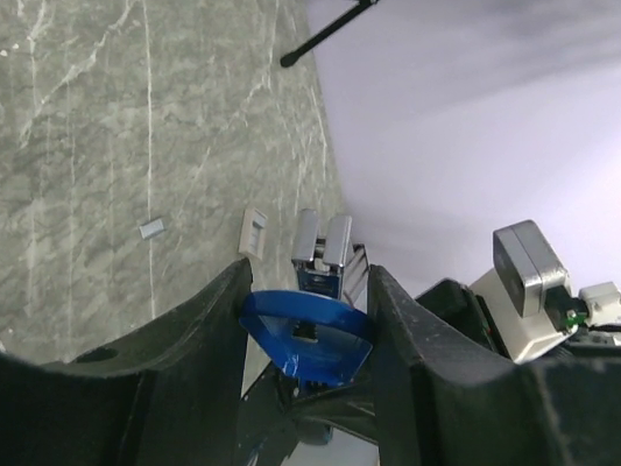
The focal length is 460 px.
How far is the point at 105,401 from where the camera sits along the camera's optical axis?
4.8 cm

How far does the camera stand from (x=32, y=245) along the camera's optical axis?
0.308 metres

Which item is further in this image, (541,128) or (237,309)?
(541,128)

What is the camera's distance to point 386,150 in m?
0.800

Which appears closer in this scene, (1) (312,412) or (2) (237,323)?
(2) (237,323)

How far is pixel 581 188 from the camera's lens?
708 millimetres

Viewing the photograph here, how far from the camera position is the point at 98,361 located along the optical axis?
0.072 metres

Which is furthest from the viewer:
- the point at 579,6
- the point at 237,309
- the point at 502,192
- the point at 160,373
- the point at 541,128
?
the point at 502,192

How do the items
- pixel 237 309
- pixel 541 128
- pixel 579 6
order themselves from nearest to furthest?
pixel 237 309 → pixel 579 6 → pixel 541 128

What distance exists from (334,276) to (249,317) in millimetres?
34

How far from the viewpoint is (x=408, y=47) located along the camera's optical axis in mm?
725

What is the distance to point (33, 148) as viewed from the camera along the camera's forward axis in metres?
0.312

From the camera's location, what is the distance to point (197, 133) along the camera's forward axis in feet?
1.535

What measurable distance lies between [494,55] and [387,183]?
274 mm

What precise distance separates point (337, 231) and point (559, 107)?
67.9cm

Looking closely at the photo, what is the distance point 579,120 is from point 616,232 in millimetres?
195

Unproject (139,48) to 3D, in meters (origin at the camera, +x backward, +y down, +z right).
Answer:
(-0.403, -0.164, -0.151)

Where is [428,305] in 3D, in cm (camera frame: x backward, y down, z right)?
(-28.3, 4.5, 7.3)

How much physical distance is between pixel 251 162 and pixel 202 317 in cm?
47.3

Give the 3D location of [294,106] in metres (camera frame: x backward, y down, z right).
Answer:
(-0.672, -0.187, -0.024)

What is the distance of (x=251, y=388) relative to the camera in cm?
51.9

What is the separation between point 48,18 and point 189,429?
355mm

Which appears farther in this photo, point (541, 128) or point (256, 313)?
point (541, 128)
